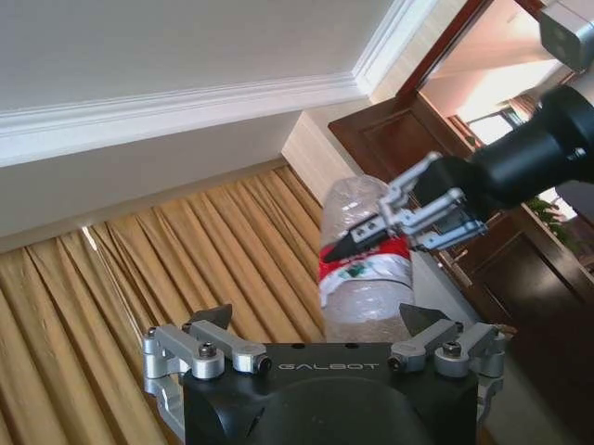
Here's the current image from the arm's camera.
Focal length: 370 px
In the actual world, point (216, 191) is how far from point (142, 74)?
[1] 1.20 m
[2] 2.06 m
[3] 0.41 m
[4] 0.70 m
1

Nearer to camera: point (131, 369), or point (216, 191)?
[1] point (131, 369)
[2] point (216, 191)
1

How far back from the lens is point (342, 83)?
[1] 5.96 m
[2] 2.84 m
2

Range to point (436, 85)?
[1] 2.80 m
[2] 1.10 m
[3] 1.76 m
1

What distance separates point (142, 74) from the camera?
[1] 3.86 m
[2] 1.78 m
2

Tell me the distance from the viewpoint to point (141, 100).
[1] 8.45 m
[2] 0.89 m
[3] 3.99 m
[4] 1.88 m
4

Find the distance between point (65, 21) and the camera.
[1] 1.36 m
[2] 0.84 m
1

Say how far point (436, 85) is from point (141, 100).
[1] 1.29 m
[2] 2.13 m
2

